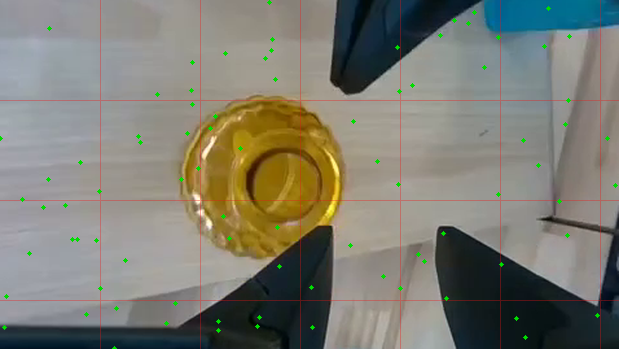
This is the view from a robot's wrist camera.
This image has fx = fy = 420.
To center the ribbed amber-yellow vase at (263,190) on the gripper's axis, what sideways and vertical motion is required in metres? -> Left by 0.039 metres, up by 0.004 metres.
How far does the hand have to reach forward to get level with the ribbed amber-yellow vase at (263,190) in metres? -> 0.028 metres.
